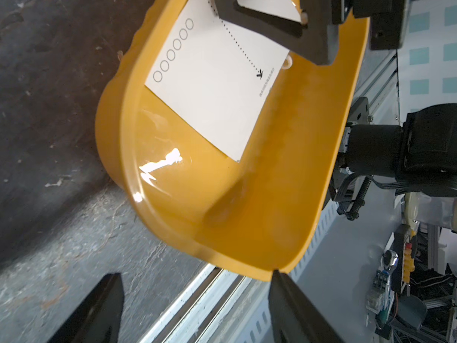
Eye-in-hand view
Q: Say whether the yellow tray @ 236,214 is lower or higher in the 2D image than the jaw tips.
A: higher
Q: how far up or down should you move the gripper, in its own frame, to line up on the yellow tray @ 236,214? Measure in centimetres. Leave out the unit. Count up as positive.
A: -4.9
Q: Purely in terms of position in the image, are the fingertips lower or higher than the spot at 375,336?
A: higher
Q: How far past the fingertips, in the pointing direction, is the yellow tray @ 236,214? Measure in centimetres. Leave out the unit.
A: 9.5
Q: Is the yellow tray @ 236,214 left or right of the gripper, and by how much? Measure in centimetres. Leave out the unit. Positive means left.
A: -3.5
